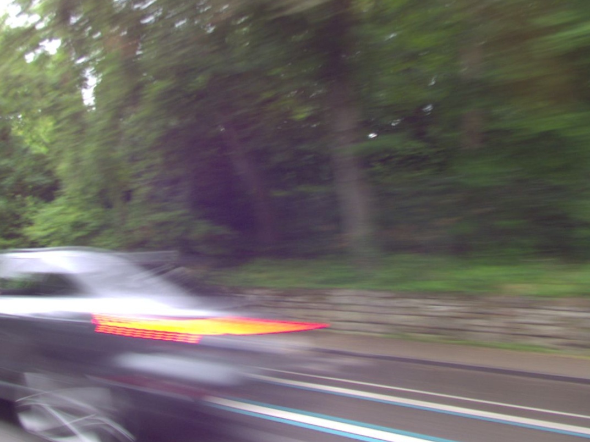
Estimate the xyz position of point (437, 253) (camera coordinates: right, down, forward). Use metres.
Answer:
(3.13, 0.74, 13.16)

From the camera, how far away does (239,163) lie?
20.8 m

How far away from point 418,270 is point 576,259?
9.70 feet

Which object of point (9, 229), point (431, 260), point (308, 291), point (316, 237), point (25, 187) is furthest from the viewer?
point (25, 187)

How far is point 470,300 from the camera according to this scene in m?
11.2

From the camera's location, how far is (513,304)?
10.8 m

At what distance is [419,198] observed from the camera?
56.8 feet

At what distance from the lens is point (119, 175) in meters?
17.1

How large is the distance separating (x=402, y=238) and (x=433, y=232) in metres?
0.76

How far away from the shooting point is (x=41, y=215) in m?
18.4

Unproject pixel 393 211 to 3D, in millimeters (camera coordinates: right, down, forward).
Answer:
(2805, -255, 16924)

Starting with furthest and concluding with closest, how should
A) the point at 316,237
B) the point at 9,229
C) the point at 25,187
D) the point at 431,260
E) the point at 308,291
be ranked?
the point at 25,187 > the point at 9,229 > the point at 316,237 > the point at 431,260 > the point at 308,291

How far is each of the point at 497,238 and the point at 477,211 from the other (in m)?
1.85

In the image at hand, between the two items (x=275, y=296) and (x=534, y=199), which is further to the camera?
(x=534, y=199)

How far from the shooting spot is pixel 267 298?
11.3 ft

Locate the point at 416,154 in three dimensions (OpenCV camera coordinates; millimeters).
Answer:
(4941, -2678, 24639)

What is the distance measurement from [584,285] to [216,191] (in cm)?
1064

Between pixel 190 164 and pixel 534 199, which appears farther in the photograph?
pixel 190 164

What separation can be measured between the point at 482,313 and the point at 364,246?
2.88m

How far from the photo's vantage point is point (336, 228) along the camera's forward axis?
56.0 ft

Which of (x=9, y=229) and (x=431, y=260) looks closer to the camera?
(x=431, y=260)

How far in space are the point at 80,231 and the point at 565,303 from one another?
14295 millimetres

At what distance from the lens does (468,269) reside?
12149 millimetres
